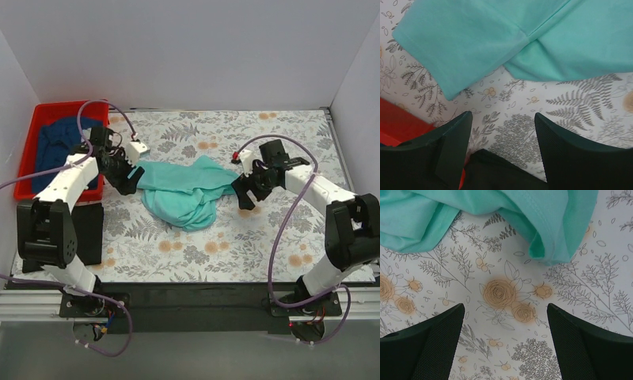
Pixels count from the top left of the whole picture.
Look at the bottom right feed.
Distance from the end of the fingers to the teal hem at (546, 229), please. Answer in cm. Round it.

8 cm

